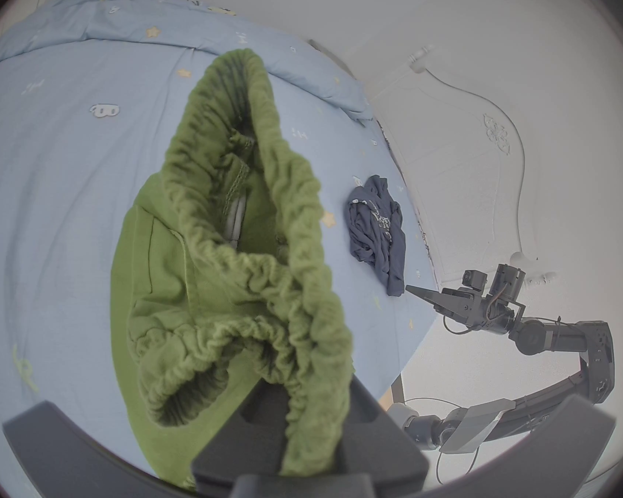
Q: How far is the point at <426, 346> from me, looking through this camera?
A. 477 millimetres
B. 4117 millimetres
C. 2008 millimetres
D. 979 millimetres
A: D.
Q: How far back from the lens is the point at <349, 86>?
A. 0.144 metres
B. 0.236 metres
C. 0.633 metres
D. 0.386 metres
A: C.
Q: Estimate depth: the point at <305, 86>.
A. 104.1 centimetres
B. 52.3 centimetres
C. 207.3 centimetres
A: B.
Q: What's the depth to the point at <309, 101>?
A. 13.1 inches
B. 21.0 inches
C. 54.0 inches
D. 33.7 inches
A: B.
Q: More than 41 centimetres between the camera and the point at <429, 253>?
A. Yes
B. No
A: A.
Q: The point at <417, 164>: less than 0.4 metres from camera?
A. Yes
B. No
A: B.
